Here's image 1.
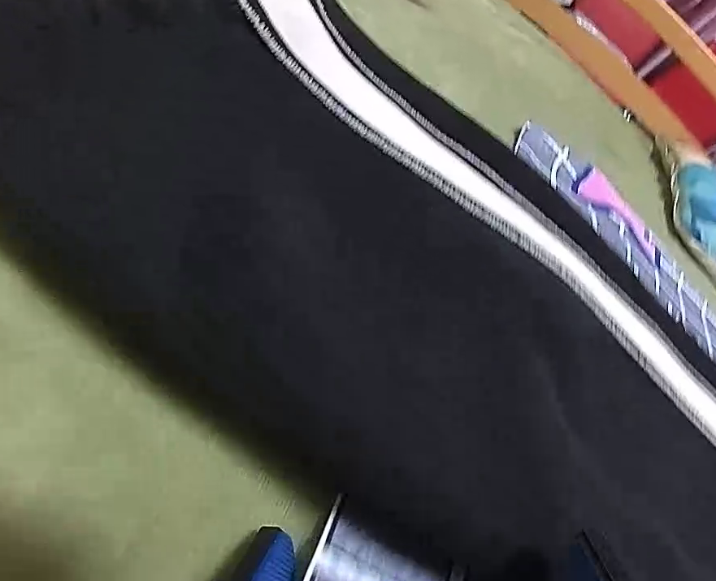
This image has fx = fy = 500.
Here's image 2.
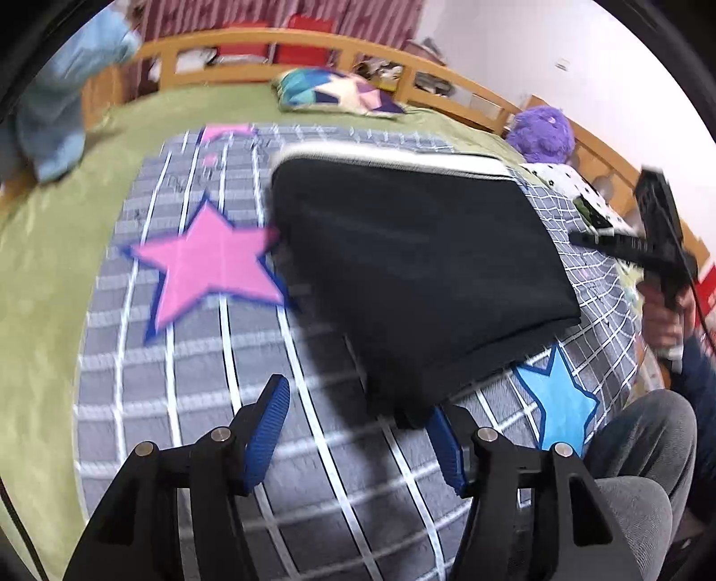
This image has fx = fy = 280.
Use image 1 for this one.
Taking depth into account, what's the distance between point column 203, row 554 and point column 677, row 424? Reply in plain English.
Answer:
Roughly 24.3 centimeters.
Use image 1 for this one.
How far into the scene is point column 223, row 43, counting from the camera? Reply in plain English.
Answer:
19.2 centimeters.
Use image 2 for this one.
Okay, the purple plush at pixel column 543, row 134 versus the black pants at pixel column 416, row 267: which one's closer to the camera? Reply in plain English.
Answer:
Looks like the black pants.
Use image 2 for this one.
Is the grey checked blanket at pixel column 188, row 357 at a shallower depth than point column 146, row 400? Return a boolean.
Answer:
False
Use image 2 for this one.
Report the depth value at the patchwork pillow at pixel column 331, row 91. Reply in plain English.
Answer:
55.9 centimeters.
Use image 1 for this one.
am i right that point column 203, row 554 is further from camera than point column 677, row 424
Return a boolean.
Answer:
False
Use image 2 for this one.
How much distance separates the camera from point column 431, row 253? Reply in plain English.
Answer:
Around 21.2 centimeters.
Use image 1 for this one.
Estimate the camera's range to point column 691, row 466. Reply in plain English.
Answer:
20.5 centimeters from the camera.
